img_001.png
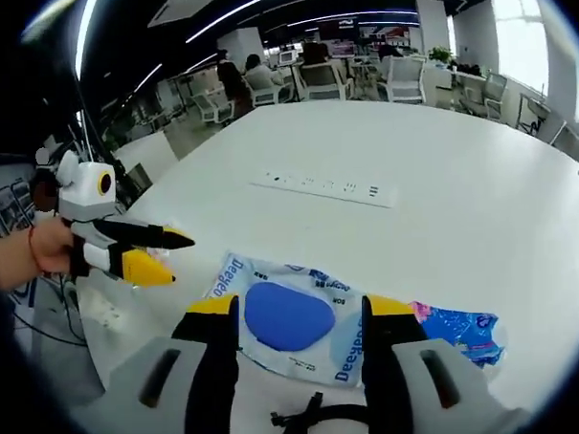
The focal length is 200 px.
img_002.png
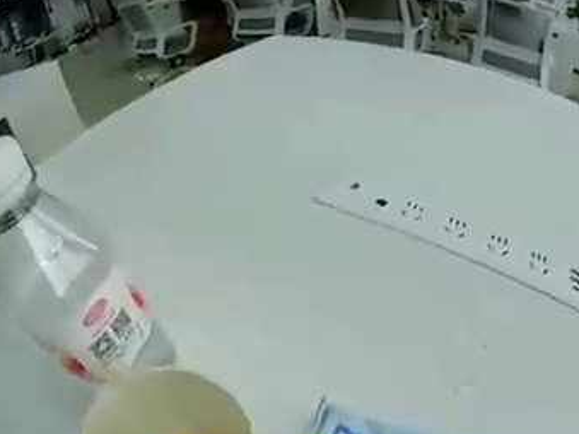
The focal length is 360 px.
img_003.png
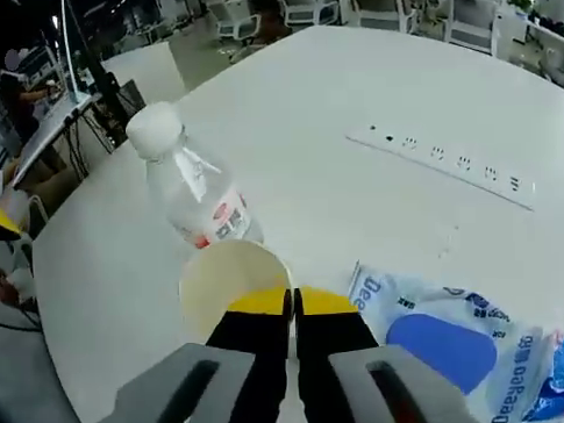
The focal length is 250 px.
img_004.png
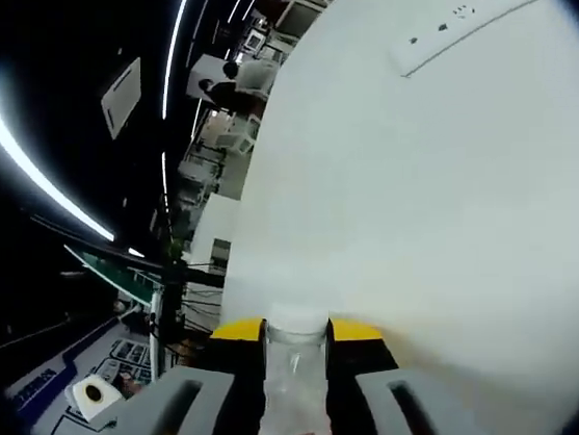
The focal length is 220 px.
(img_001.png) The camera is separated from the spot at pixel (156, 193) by 55.0cm.
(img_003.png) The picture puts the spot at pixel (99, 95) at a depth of 42.9cm.
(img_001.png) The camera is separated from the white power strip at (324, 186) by 36.4cm.
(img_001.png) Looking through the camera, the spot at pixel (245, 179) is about 45.4cm away.
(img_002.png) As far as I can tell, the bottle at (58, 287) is 11.2cm from the camera.
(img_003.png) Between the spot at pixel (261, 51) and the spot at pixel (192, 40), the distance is 443.3cm.
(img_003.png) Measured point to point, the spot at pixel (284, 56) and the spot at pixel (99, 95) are 50.8cm apart.
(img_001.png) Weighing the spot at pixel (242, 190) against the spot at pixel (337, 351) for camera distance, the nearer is the spot at pixel (337, 351).
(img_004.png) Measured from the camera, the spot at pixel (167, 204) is 474.9cm away.
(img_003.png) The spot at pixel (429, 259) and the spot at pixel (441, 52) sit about 61.6cm from each other.
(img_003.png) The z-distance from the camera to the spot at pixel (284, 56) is 57.4cm.
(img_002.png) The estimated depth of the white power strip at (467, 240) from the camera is 28.5cm.
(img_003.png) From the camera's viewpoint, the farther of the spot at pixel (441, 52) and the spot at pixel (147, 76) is the spot at pixel (147, 76).
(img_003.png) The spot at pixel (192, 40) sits 366.6cm from the camera.
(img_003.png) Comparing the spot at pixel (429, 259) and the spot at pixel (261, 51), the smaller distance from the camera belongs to the spot at pixel (429, 259).
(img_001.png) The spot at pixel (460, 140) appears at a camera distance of 36.8cm.
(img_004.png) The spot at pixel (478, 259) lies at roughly 6.8cm from the camera.
